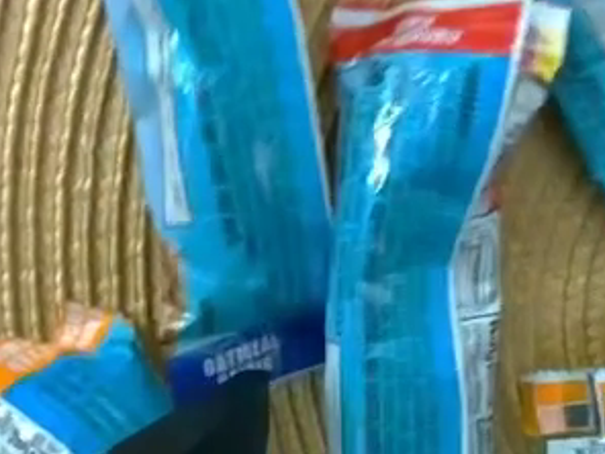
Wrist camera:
What's the camera's distance to the surface at (64,448)? -> I'd estimate 0.106 metres.
Who is nearer to the camera, the surface at (246,193) or the surface at (5,252)? -> The surface at (246,193) sits closer.
Which is nearer in depth, the surface at (538,213) or the surface at (229,172)? -> The surface at (229,172) is nearer.
Check whether the distance from the camera to the surface at (436,3) exceeds 0.082 metres. -> yes
Tell me the distance from the viewpoint to the surface at (317,320). -> About 0.117 metres.
